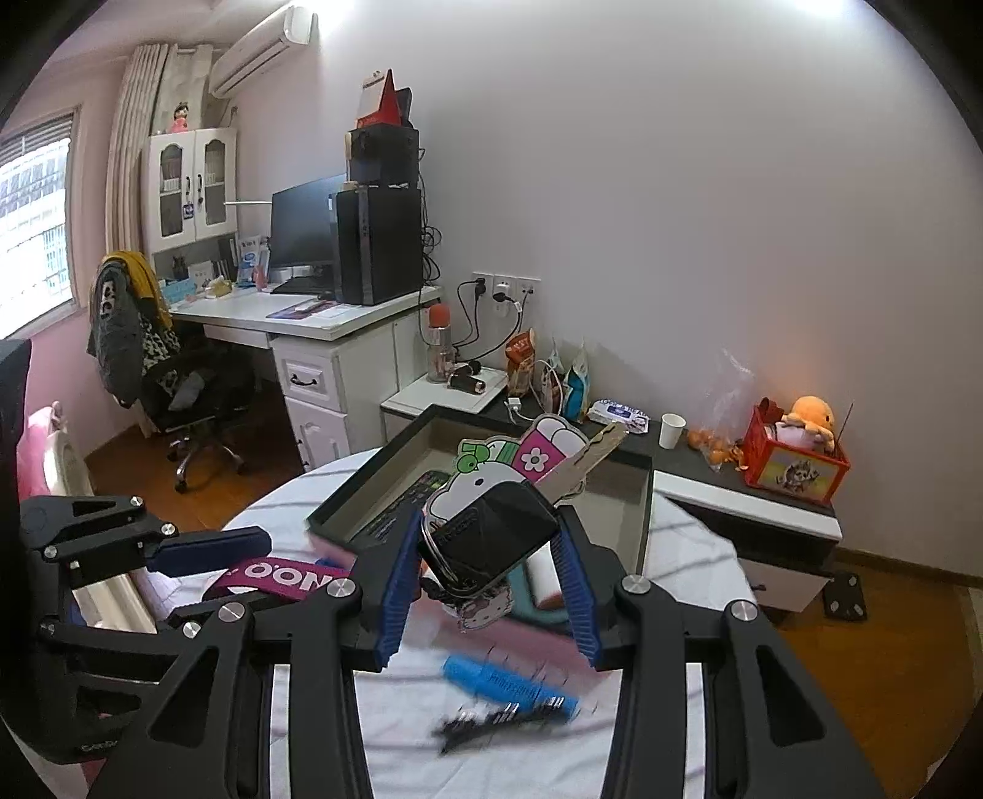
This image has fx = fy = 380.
<question>Taking the camera as the origin, where is the blue tube? Express it as x, y, z in m along x right, y down, z forward.</question>
<answer>(0.001, 0.186, 0.225)</answer>
<question>Estimate where the black key fob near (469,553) is relative to the camera in 3D, returning x, y, z in m with axes x right, y down, z forward.</question>
<answer>(-0.005, 0.039, 0.107)</answer>
